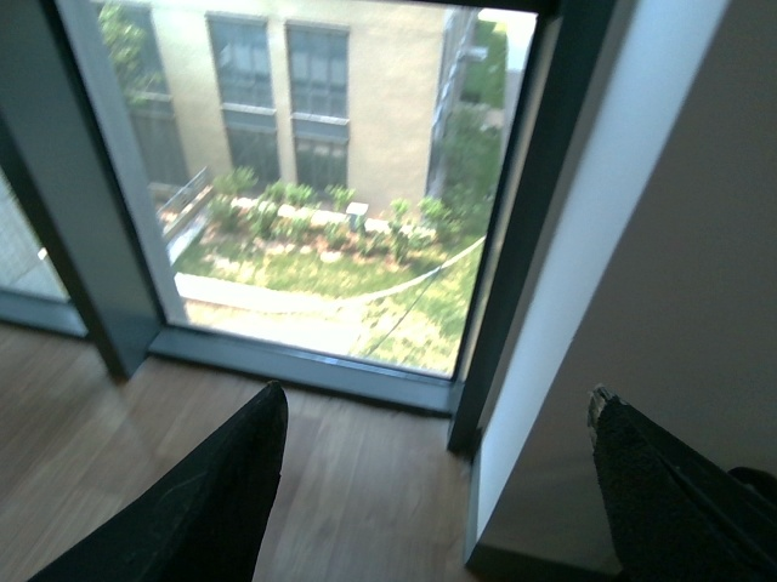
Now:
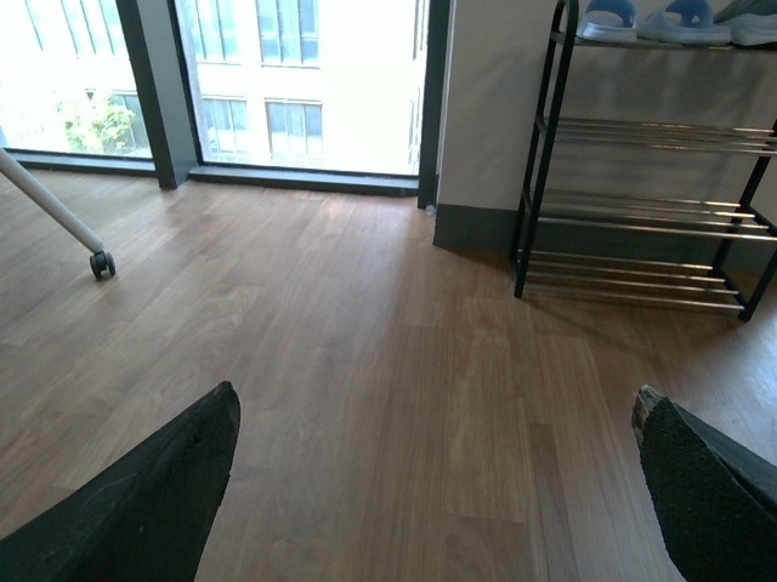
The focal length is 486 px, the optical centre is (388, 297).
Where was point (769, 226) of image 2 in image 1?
out of view
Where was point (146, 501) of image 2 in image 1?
on the gripper
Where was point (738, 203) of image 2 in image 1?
out of view
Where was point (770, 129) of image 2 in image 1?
out of view
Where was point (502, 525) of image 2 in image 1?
out of view
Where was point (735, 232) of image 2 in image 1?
out of view
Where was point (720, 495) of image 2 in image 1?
on the gripper
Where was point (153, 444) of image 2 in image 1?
on the gripper
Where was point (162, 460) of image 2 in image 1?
on the gripper
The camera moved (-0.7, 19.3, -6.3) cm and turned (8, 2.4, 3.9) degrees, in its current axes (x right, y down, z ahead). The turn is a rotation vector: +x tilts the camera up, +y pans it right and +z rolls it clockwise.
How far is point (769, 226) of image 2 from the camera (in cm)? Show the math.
Match in image 1: out of view, so can't triangulate
Estimated depth ≈ 102.4 cm
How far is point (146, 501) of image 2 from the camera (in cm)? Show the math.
Match in image 1: it moves with the camera, so can't triangulate
Estimated depth ≈ 6.8 cm
